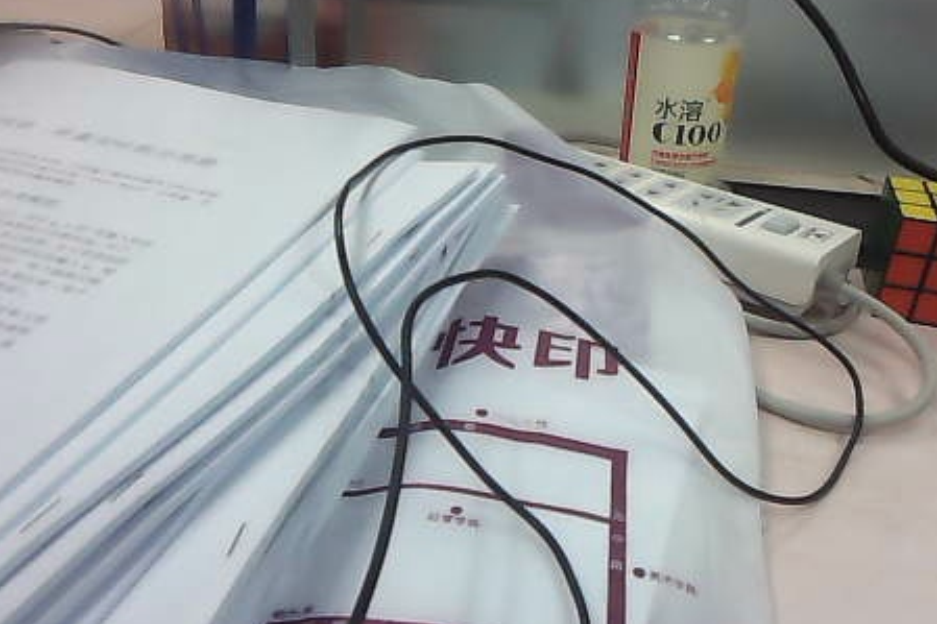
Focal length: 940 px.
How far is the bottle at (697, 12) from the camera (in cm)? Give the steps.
True span ≈ 5.8 cm
Edge pixels: (642, 7), (744, 17)
Apparent span = sqrt((744 - 642)^2 + (17 - 7)^2) = 102 px
Depth = focal length * true span / apparent span = 940 * 5.8 / 102 = 53.5 cm
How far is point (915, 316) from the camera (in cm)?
49.4
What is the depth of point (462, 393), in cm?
34.7
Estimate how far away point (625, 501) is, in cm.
31.4
